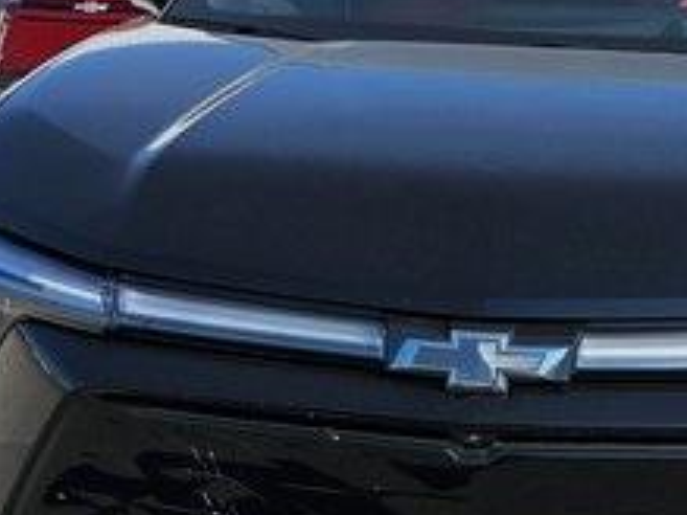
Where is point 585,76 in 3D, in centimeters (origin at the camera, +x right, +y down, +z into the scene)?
(41, -31, 248)

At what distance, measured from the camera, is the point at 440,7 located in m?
3.04

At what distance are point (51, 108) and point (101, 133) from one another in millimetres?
179

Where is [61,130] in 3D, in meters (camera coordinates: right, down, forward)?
(-0.41, -0.18, 2.21)

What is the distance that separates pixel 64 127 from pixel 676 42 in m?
1.27

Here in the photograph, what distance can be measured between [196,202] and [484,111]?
0.49m

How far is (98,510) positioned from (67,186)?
44 cm

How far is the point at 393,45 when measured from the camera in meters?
2.73

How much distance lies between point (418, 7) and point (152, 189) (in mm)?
1209

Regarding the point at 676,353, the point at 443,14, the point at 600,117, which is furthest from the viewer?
the point at 443,14

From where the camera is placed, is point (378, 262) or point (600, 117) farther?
point (600, 117)

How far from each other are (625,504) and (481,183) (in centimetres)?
46

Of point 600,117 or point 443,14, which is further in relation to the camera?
point 443,14

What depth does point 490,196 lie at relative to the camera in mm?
1909

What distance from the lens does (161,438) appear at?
1866 millimetres

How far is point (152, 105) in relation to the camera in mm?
2276

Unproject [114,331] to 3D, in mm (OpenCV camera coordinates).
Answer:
(-284, 93, 1893)

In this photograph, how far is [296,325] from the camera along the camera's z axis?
1.83m

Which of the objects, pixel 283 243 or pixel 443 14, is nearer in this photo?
pixel 283 243

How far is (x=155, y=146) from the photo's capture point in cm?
210

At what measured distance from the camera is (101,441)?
189 cm

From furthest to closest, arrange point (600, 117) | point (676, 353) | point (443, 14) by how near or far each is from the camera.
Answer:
point (443, 14) > point (600, 117) > point (676, 353)

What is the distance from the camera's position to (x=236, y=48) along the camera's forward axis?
8.88 ft
